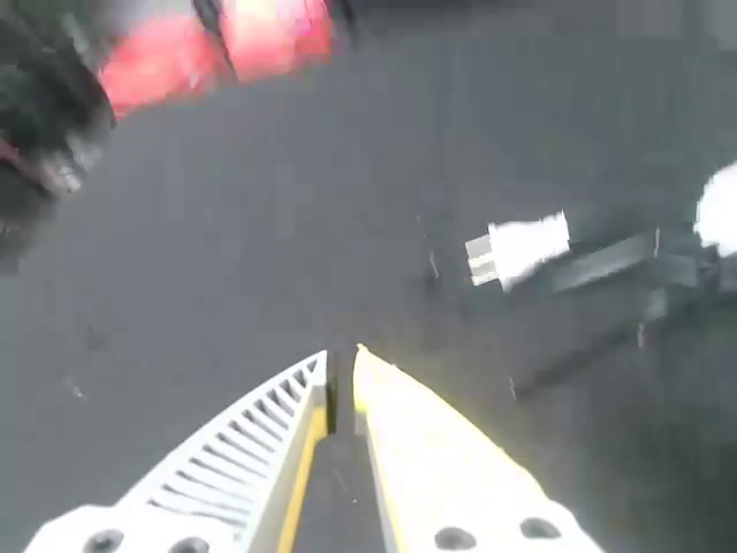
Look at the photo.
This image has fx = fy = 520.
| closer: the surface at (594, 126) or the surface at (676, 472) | The surface at (676, 472). |
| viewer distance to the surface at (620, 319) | 24.8 cm. |
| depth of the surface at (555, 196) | 30.2 cm. |
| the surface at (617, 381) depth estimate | 23.4 cm. |
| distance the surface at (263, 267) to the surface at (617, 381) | 26.2 cm. |
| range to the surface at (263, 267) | 40.2 cm. |
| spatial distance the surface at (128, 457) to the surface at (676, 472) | 32.3 cm. |
